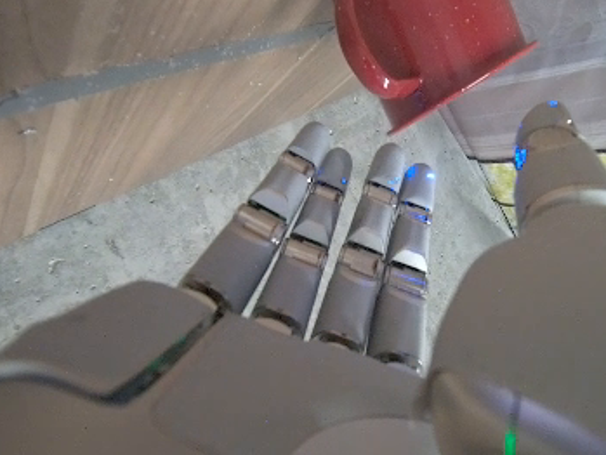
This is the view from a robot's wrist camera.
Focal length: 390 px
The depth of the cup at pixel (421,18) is 6.8in.
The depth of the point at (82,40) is 5.8in.
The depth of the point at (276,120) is 18.9in.
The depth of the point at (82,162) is 10.0in.
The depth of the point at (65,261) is 13.9in.
